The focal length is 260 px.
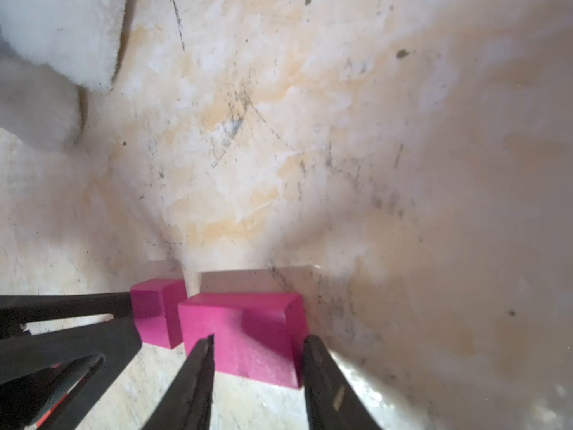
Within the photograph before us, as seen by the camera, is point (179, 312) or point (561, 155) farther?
point (179, 312)

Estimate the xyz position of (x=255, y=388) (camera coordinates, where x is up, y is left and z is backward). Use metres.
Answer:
(-0.076, 0.015, -0.123)

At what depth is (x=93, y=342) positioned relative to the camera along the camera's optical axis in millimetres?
108

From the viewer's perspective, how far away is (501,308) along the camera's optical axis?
8.3 cm

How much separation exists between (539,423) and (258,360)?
8.2 cm

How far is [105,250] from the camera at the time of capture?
178 millimetres

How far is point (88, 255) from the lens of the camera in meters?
0.191

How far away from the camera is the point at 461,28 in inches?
3.18

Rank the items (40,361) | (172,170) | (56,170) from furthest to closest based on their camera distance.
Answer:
(56,170) > (172,170) > (40,361)

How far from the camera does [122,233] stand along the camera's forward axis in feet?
0.545

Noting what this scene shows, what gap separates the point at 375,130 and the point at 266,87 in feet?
0.155

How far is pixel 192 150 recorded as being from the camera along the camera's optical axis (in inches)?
5.12

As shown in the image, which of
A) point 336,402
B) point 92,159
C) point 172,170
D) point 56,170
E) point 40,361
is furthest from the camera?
point 56,170

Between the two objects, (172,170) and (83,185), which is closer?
(172,170)

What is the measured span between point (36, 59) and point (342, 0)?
16.0 cm

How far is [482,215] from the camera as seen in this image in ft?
0.271

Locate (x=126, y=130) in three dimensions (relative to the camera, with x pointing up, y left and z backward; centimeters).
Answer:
(5.0, 10.2, -15.3)

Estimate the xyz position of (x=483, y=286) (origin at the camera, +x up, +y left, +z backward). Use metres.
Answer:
(-0.019, -0.056, -0.084)

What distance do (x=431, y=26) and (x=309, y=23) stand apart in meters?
0.040

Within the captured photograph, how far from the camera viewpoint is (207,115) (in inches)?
4.88

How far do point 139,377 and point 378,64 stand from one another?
21.8cm

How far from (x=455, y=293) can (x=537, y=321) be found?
1.8 cm

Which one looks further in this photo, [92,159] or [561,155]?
[92,159]
